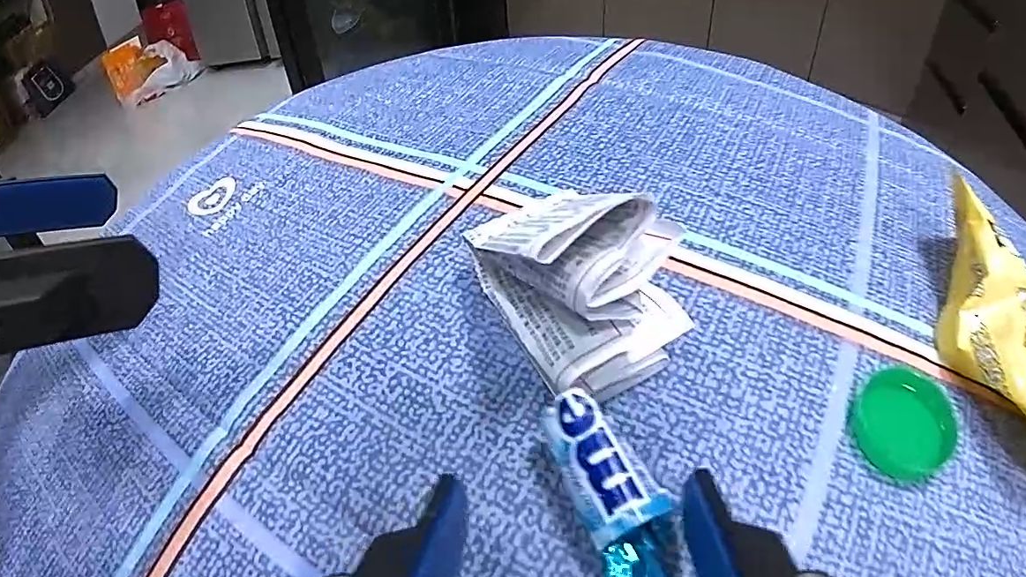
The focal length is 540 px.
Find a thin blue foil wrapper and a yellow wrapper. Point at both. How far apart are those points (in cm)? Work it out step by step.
Thin blue foil wrapper: at (627, 514), depth ≈ 11.9 cm
Yellow wrapper: at (990, 327), depth ≈ 14.9 cm
Gap across the image ≈ 13.9 cm
Depth gap = 14.9 - 11.9 = 3.0 cm
Straight-line distance = √(gap across the image² + depth gap²) = √(13.9² + 3.0²) = 14.2 cm
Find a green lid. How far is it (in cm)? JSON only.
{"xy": [902, 415], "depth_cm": 15.0}
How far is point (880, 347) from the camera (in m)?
0.17
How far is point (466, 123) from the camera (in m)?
0.25
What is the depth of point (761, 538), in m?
0.09
